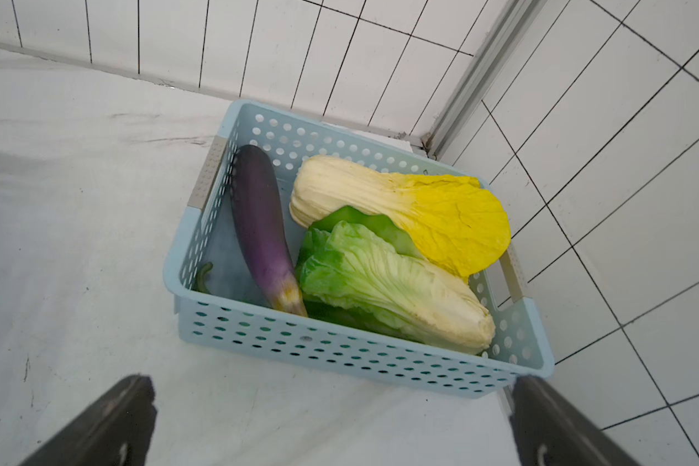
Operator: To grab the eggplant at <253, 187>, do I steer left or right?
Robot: left
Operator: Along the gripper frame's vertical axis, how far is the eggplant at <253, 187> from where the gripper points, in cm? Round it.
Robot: down: 7 cm
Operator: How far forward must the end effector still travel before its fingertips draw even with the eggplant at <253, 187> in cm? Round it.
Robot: approx. 24 cm
